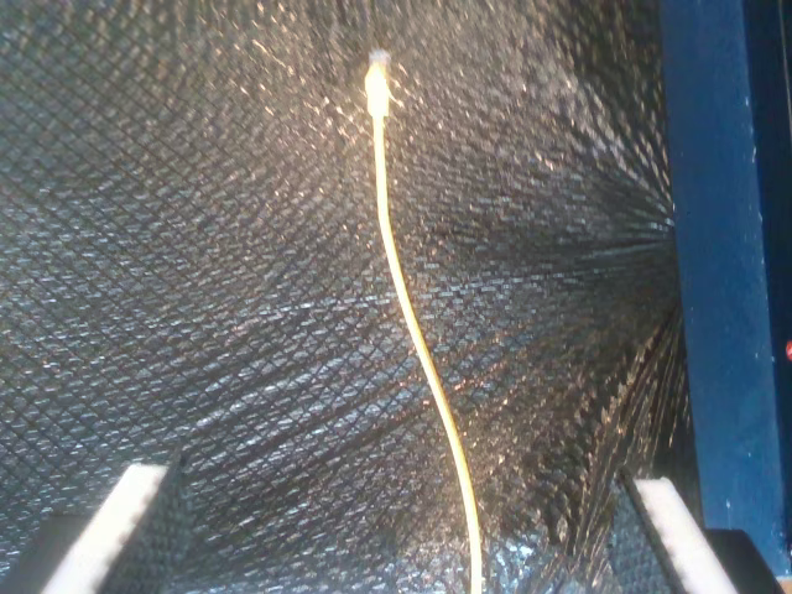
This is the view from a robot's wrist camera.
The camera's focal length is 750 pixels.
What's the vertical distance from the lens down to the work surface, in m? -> Roughly 0.449 metres
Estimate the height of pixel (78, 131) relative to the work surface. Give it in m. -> Roughly 0.000 metres
